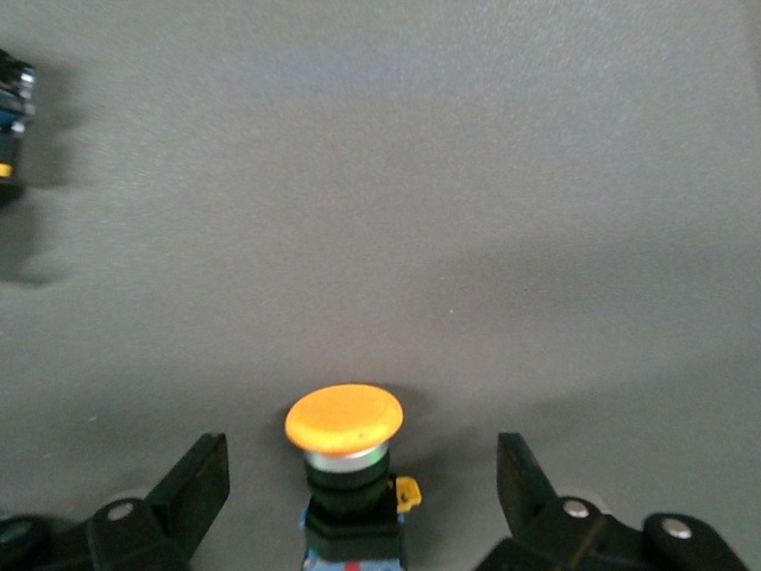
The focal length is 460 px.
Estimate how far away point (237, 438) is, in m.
0.180
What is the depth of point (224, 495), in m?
0.148
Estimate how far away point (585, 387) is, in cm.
17.9
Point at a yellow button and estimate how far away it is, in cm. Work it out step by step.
Position in the image: (341, 419)
Endpoints: (287, 419), (402, 419)
Apparent span = 402 − 287 = 115 px
Physical span ≈ 4.0 cm
Distance = focal length × physical span ÷ apparent span = 460 × 4.0 ÷ 115 = 16.0 cm
